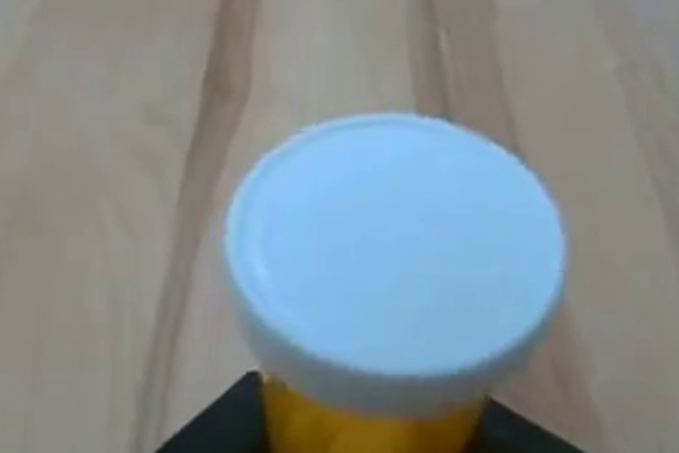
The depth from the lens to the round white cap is 5 cm.
